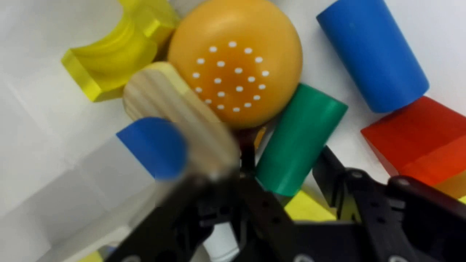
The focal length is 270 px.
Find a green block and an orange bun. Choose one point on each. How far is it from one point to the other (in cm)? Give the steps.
Green block: at (302, 138), depth ≈ 14.6 cm
Orange bun: at (237, 65), depth ≈ 12.6 cm
Difference in the image plane ≈ 5.0 cm
Depth difference = 14.6 - 12.6 = 2.0 cm
Distance = √(difference in the image plane² + depth difference²) = √(5.0² + 2.0²) = 5.4 cm
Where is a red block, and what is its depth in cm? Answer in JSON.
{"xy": [419, 138], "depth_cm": 13.4}
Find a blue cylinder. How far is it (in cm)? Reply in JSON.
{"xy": [375, 55], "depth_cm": 12.7}
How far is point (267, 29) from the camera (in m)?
0.122
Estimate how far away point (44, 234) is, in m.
0.225
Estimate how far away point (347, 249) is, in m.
0.084
